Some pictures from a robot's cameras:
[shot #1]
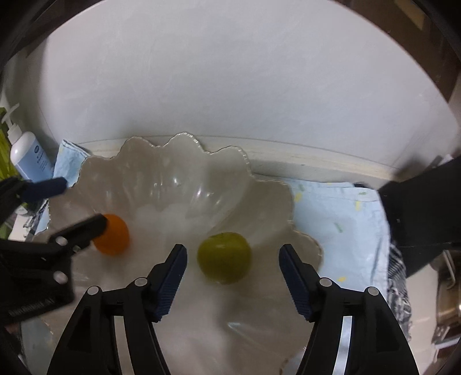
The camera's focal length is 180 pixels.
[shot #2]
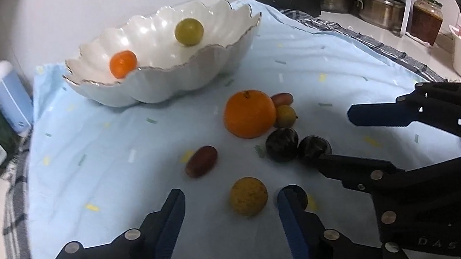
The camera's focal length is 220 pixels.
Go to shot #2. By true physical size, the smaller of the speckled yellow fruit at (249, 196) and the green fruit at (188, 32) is the speckled yellow fruit.
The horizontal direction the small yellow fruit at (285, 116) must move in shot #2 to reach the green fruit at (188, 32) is left.
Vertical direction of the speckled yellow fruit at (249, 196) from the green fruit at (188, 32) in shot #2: down
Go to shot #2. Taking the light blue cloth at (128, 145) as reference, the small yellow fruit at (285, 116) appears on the right side in the photo.
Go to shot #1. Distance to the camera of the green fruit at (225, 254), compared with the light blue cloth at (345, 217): closer.
